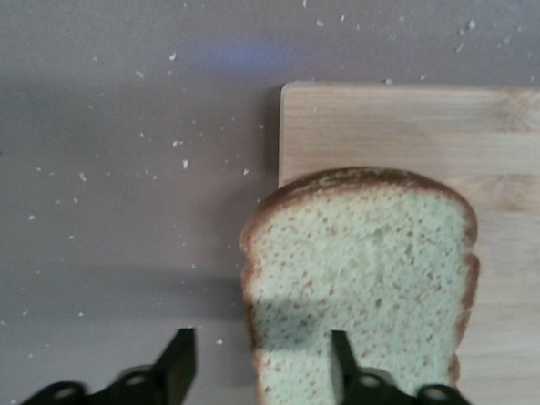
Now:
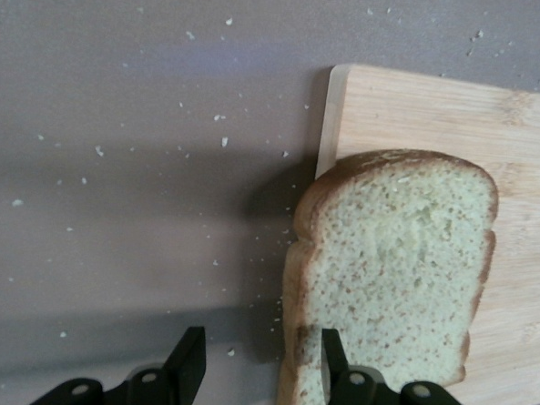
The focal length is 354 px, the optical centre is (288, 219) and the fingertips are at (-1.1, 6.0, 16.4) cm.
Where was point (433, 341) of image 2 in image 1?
[409, 360]
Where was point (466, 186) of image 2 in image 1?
[427, 209]
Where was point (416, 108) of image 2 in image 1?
[372, 124]
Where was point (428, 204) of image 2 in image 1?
[380, 227]
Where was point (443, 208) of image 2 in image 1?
[400, 232]
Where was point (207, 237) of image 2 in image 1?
[182, 244]
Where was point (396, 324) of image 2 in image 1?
[358, 340]
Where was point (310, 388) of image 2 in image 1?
[274, 385]
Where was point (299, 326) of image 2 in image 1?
[252, 334]
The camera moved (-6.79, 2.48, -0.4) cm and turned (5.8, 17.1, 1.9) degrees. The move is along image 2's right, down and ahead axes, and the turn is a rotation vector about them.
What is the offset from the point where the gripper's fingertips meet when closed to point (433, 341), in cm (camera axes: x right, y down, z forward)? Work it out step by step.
In image 1: (409, 360)
Lens distortion: small
With the camera's turn undone = (409, 360) rotated by (-5.8, -17.1, -1.9) degrees = (307, 392)
Shift in x = 307 - 433 = -126 px
Pixels from centre = 307 - 288 = 19 px
Depth = (focal length * move right - pixels from centre * move ahead) / shift = (354 * (-6.79) - 19 * (-0.4)) / (-126) = (-2403.66 - (-7.6)) / (-126) = -2396.06 / (-126) = 19.0 cm
Right of the camera: about 7.9 cm
Down from the camera: about 6.7 cm
Offset = (right, down, depth) - fingertips = (7.9, 6.7, 19.0) - (-1.1, 6.0, 16.4) = (9.0, 0.7, 2.6) cm
Between the fingers? no
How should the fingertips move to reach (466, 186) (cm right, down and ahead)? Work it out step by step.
In image 1: (427, 209)
Lens distortion: small
With the camera's turn undone = (427, 209) rotated by (-5.8, -17.1, -1.9) degrees = (315, 242)
Shift in x = 315 - 466 = -151 px
Pixels from centre = 315 - 288 = 27 px
Depth = (focal length * move right - pixels from centre * move ahead) / shift = (354 * (-6.79) - 27 * (-0.4)) / (-151) = (-2403.66 - (-10.8)) / (-151) = -2392.86 / (-151) = 15.8 cm
Right of the camera: about 8.1 cm
Down from the camera: about -1.5 cm
Offset = (right, down, depth) - fingertips = (8.1, -1.5, 15.8) - (-1.1, 6.0, 16.4) = (9.2, -7.5, -0.6) cm
Between the fingers? no
